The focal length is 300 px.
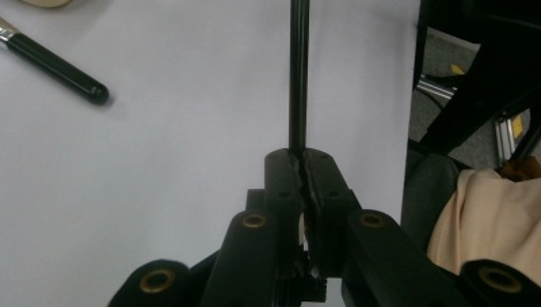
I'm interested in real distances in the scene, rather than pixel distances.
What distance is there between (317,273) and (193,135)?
0.553 feet

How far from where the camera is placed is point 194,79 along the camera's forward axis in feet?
0.819

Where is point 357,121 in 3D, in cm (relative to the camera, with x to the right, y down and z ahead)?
(7.9, -2.9, 26.7)

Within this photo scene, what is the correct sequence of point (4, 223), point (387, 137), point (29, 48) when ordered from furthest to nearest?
point (387, 137) → point (29, 48) → point (4, 223)

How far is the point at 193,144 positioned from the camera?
22.3 centimetres

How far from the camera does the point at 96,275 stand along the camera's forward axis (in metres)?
0.173

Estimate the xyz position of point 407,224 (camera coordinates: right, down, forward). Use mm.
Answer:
(142, 74, 303)

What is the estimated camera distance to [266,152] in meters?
0.234

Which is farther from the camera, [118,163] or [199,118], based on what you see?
[199,118]

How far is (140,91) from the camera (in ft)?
0.765

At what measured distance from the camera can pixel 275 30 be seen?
296 millimetres

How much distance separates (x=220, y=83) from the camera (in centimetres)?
25.3

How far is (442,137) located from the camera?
1.630ft

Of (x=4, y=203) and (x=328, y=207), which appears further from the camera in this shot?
(x=4, y=203)

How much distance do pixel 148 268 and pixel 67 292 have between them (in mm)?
151

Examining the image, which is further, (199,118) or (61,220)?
(199,118)

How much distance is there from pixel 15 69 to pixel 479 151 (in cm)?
166.4

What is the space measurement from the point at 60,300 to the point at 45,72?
15.9 centimetres

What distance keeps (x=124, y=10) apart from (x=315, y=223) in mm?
279

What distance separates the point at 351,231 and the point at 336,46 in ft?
0.900

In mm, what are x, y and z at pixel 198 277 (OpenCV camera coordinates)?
(-16, 27, 64)

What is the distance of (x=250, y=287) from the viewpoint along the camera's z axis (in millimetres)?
52

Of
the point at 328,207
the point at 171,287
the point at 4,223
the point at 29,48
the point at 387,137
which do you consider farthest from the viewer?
the point at 387,137
